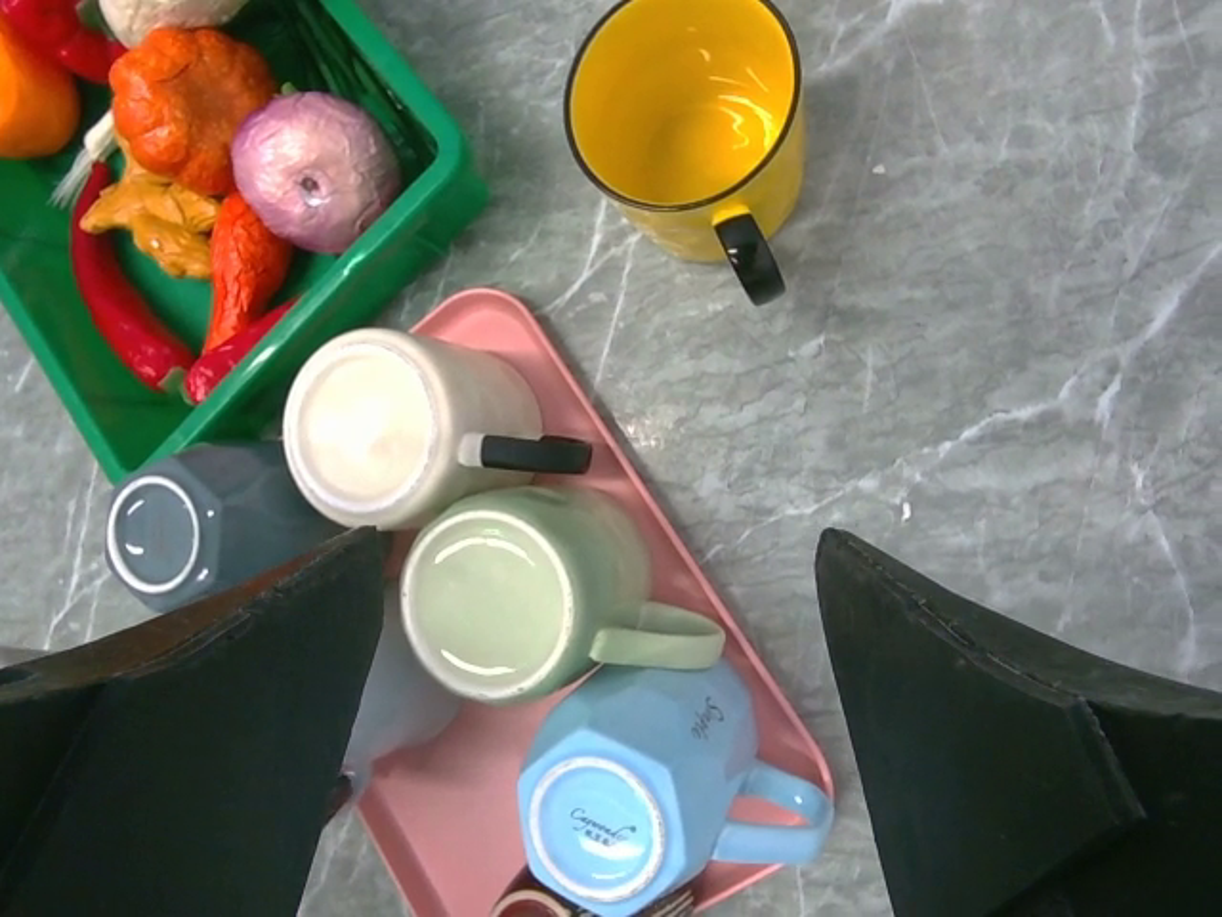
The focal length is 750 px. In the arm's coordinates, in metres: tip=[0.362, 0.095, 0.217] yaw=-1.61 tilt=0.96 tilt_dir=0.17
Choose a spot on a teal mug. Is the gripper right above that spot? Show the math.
Teal mug: pixel (524, 583)
Going straight down, the gripper lands at: (748, 517)
Gap right in the image ≈ -0.070 m
Gap up in the image ≈ -0.023 m
Image right, in the arm's axes = (cos(yaw), sin(yaw)) = (cos(-1.61), sin(-1.61)) = (-0.039, -0.999)
Image up, in the arm's axes = (-sin(yaw), cos(yaw)) = (0.999, -0.039)
Move = gap right × image right + gap up × image up = -0.070 × (-0.039, -0.999) + (-0.023) × (0.999, -0.039) = (-0.020, 0.071) m
Goal = tip + move = (0.362, 0.095) + (-0.020, 0.071) = (0.342, 0.166) m
Length of the move = √((-0.020)² + 0.071²) = 0.074 m
Lined up (within 0.02 m)? 0.074 ≥ 0.02, so no
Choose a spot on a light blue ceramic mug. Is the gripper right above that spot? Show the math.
Light blue ceramic mug: pixel (642, 759)
Going straight down, the gripper lands at: (748, 517)
Gap right in the image ≈ -0.019 m
Gap up in the image ≈ -0.076 m
Image right, in the arm's axes = (cos(yaw), sin(yaw)) = (cos(-1.61), sin(-1.61)) = (-0.039, -0.999)
Image up, in the arm's axes = (-sin(yaw), cos(yaw)) = (0.999, -0.039)
Move = gap right × image right + gap up × image up = -0.019 × (-0.039, -0.999) + (-0.076) × (0.999, -0.039) = (-0.075, 0.022) m
Goal = tip + move = (0.362, 0.095) + (-0.075, 0.022) = (0.287, 0.117) m
Length of the move = √((-0.075)² + 0.022²) = 0.078 m
Lined up (within 0.02 m)? 0.078 ≥ 0.02, so no
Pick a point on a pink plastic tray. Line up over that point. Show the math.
Pink plastic tray: pixel (440, 807)
Going straight down, the gripper lands at: (748, 517)
Gap right in the image ≈ -0.158 m
Gap up in the image ≈ -0.149 m
Image right, in the arm's axes = (cos(yaw), sin(yaw)) = (cos(-1.61), sin(-1.61)) = (-0.039, -0.999)
Image up, in the arm's axes = (-sin(yaw), cos(yaw)) = (0.999, -0.039)
Move = gap right × image right + gap up × image up = -0.158 × (-0.039, -0.999) + (-0.149) × (0.999, -0.039) = (-0.143, 0.164) m
Goal = tip + move = (0.362, 0.095) + (-0.143, 0.164) = (0.219, 0.259) m
Length of the move = √((-0.143)² + 0.164²) = 0.218 m
Already lined up (within 0.02 m)? 0.218 ≥ 0.02, so no
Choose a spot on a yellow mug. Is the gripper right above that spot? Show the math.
Yellow mug: pixel (684, 123)
Going straight down, the gripper lands at: (748, 517)
Gap right in the image ≈ -0.025 m
Gap up in the image ≈ 0.183 m
Image right, in the arm's axes = (cos(yaw), sin(yaw)) = (cos(-1.61), sin(-1.61)) = (-0.039, -0.999)
Image up, in the arm's axes = (-sin(yaw), cos(yaw)) = (0.999, -0.039)
Move = gap right × image right + gap up × image up = -0.025 × (-0.039, -0.999) + 0.183 × (0.999, -0.039) = (0.184, 0.018) m
Goal = tip + move = (0.362, 0.095) + (0.184, 0.018) = (0.546, 0.113) m
Length of the move = √(0.184² + 0.018²) = 0.185 m
Lined up (within 0.02 m)? 0.185 ≥ 0.02, so no
